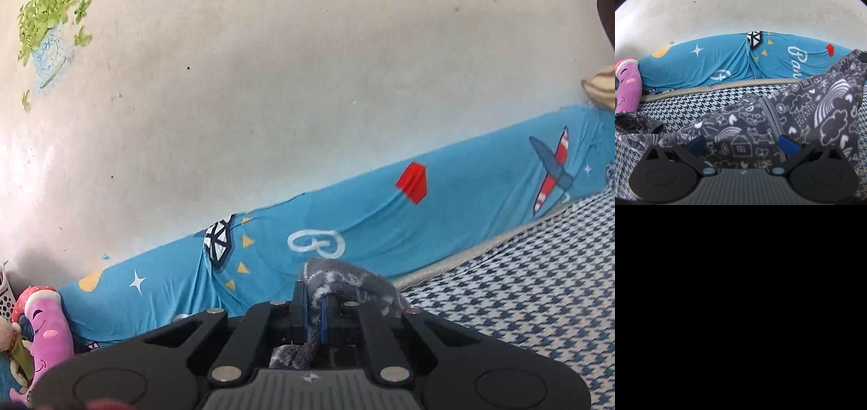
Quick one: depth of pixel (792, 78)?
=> approximately 39.4 centimetres
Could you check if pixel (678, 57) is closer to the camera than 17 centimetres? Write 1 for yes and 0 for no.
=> 0
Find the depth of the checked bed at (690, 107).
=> approximately 32.6 centimetres
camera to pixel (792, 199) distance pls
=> approximately 3.8 centimetres
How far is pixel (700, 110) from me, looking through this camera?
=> approximately 31.5 centimetres
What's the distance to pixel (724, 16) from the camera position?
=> approximately 35.3 centimetres
